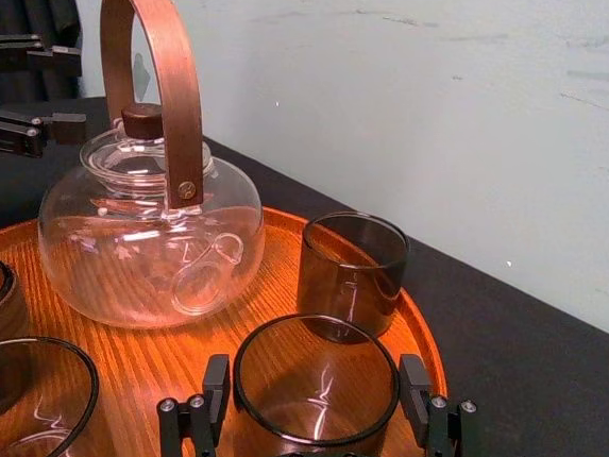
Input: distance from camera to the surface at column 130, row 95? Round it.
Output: From the lens, the surface at column 130, row 95 is about 12 inches away.
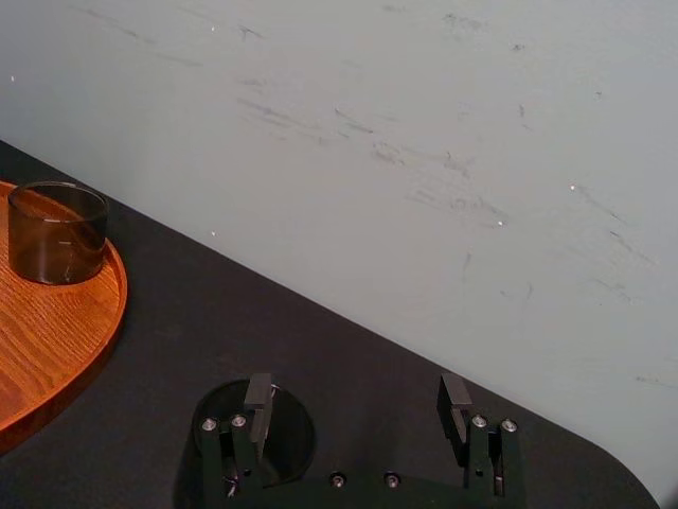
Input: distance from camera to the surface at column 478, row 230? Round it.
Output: From the lens, the surface at column 478, row 230 is about 15 inches away.
